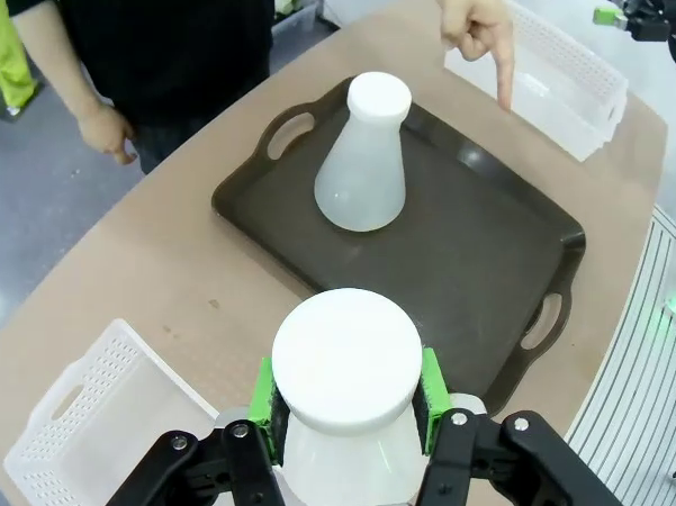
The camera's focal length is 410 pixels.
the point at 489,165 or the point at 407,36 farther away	the point at 407,36
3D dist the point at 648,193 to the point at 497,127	31 cm
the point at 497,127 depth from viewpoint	55 cm
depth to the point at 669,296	66 cm
